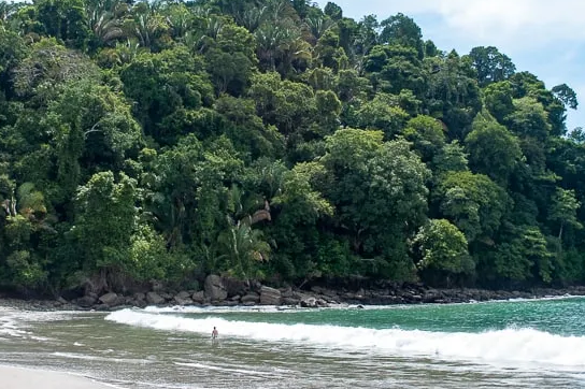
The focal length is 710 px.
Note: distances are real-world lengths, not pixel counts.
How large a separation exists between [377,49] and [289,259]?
103 feet

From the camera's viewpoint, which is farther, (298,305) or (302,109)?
(302,109)

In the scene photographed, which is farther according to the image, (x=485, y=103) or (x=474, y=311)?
(x=485, y=103)

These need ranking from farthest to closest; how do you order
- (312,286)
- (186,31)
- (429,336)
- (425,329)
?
(186,31) > (312,286) > (425,329) > (429,336)

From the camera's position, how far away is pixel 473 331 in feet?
95.0

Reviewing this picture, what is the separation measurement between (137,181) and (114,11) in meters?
28.0

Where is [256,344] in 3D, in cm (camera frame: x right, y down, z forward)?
(-120, 499, 2366)

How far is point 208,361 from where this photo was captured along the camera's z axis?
60.2ft

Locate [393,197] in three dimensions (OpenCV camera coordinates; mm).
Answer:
(7585, 197, 53722)

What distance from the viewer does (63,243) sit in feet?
156

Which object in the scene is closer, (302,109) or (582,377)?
(582,377)

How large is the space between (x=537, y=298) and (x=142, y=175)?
120 feet

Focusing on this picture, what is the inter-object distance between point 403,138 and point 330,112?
22.1ft

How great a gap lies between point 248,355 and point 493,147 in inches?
1999

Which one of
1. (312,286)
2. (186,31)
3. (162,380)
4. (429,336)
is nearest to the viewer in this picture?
(162,380)

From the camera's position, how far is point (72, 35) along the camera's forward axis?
66389 mm

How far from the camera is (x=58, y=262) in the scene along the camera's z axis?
47.6m

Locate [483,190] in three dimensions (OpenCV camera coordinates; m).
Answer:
(16.28, -0.33, 60.82)

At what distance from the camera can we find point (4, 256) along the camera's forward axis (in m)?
46.3

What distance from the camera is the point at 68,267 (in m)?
47.3

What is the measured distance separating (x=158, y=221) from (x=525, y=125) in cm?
4134

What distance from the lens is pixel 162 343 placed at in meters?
23.3

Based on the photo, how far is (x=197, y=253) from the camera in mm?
50395
